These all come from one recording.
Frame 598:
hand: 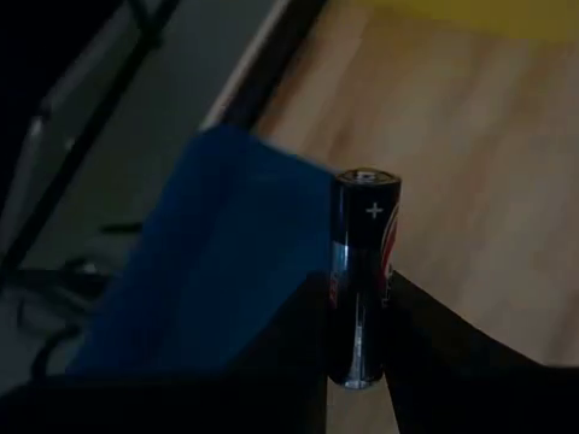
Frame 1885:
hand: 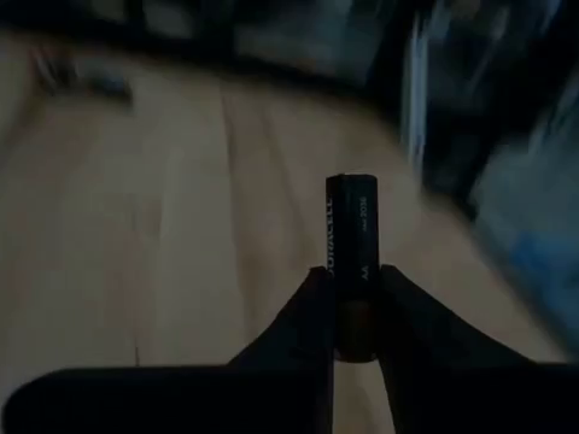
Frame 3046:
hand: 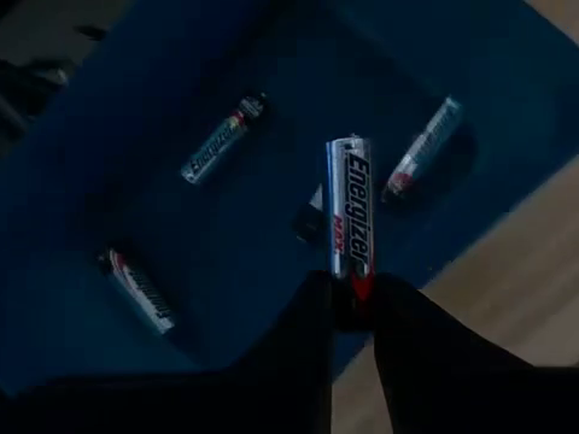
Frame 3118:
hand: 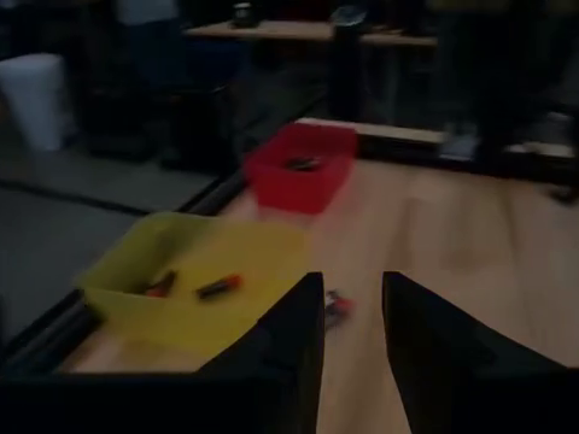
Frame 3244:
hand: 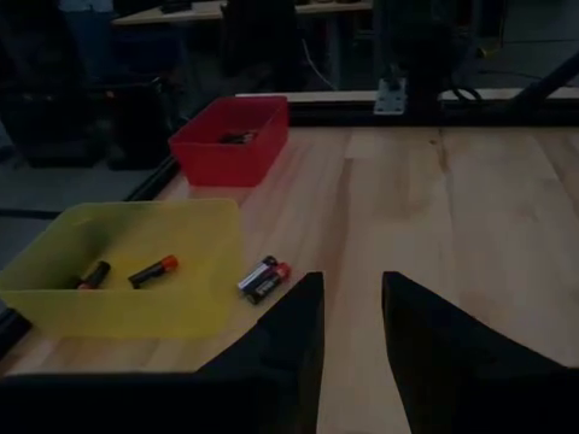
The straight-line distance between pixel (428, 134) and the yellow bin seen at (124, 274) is 481 mm.
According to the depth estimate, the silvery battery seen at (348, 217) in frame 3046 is 95 mm from the camera.
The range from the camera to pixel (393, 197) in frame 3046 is 156 mm.
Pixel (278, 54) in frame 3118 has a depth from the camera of 3573 mm.
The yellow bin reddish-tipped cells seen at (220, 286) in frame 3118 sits 415 mm from the camera.
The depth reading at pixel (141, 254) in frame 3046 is 177 mm.
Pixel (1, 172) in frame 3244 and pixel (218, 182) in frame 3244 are 2961 mm apart.
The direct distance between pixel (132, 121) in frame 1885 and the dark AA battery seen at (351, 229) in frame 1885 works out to 247 mm.
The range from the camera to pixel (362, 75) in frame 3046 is 158 mm.
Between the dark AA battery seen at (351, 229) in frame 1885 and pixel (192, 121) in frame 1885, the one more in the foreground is the dark AA battery seen at (351, 229) in frame 1885.
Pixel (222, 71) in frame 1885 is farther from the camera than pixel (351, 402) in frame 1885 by 259 mm.
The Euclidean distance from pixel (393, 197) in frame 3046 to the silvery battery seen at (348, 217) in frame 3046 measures 67 mm.
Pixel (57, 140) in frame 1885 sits 256 mm from the camera.
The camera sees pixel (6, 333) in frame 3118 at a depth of 1525 mm.
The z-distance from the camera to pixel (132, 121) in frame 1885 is 297 mm.
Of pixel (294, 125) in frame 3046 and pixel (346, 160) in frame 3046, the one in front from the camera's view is pixel (346, 160) in frame 3046.
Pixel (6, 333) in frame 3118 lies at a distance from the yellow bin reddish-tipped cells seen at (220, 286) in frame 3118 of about 1526 mm.
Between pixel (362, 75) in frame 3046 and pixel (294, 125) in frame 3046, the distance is 34 mm.
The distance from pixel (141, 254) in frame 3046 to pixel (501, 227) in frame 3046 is 153 mm.
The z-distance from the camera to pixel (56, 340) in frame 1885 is 156 mm.
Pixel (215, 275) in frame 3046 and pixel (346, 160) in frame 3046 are 99 mm apart.
